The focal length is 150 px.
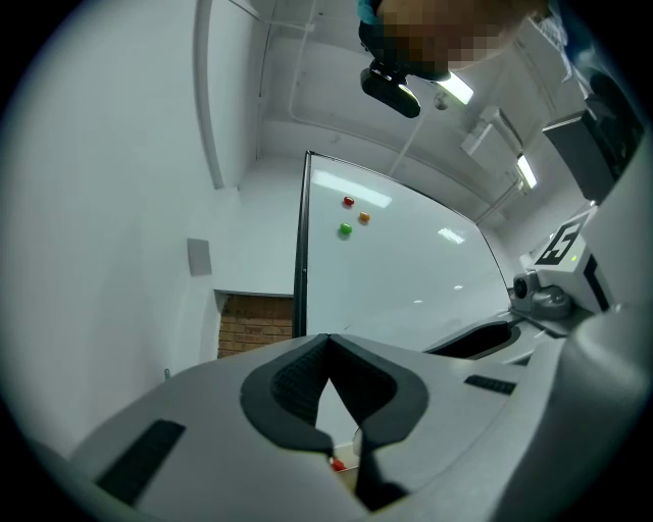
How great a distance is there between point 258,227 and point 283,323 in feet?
2.33

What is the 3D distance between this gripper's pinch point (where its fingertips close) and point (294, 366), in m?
0.05

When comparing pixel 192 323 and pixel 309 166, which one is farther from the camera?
pixel 192 323

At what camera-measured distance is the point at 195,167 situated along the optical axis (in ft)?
2.11

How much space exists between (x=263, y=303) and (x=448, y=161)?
2.98 m

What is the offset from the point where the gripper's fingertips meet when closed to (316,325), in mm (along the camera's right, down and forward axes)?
(-23, 43, 109)

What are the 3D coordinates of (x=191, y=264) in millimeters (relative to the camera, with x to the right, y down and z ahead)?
(-795, 22, 732)

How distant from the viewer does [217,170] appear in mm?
841

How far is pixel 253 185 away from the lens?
1.28m

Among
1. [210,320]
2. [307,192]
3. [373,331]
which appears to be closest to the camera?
[373,331]

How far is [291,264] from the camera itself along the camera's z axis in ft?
3.41

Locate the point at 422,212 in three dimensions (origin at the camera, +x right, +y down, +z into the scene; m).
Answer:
(0.363, -0.183, 0.516)

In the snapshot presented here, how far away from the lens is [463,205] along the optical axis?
2331 mm

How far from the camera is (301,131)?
1.40 meters

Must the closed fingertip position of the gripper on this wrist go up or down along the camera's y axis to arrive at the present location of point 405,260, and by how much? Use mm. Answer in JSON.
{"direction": "up", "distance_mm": 54}

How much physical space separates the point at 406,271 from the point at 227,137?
4.406ft

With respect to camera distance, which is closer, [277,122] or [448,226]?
[448,226]

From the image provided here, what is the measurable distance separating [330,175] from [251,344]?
1.00m

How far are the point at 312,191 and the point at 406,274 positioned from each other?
30.0 cm

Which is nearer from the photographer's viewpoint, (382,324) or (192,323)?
(382,324)

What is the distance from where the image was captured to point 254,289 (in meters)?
0.90

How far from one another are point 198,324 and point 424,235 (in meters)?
1.10

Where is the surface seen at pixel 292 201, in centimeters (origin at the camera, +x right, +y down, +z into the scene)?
(-30.8, -52.9, 129.8)

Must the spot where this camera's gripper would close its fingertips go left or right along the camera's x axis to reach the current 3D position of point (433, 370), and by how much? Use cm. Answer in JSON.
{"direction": "right", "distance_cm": 3.4}

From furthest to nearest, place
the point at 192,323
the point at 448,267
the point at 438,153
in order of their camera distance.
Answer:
the point at 438,153 > the point at 192,323 > the point at 448,267

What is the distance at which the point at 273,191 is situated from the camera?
1.30 m

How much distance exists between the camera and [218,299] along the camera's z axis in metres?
0.85
